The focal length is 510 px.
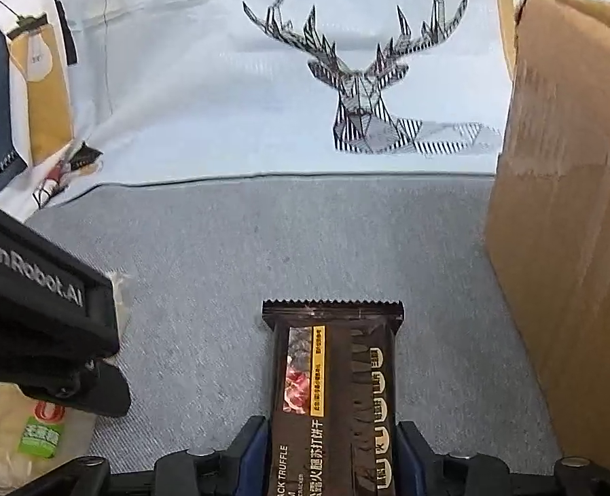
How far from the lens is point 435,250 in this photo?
0.24m

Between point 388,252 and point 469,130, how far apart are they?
6.32 inches

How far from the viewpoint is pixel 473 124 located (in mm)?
360

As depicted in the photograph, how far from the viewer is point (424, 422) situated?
6.48 inches

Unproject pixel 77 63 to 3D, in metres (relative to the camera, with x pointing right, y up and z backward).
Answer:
(-0.204, 0.171, -0.406)

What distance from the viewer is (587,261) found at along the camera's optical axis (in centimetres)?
13.9

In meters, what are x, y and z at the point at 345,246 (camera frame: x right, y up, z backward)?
(0.019, 0.001, -0.247)

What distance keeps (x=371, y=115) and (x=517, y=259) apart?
211 millimetres

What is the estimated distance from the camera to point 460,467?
90 mm

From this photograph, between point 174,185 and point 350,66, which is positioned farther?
point 350,66

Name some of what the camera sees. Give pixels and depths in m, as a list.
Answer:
- dark brown cracker pack [331,393]: 0.141 m
- pale pack [19,441]: 0.136 m
- deer-print cloth [359,81]: 0.392 m

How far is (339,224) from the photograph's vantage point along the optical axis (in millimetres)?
263

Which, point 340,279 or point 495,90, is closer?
point 340,279

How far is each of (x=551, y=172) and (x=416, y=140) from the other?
0.603 ft

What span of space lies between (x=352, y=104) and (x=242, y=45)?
0.335ft

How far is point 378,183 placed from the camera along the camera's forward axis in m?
0.29

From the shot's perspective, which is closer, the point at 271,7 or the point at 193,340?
the point at 193,340

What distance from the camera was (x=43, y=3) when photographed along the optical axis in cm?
32.4
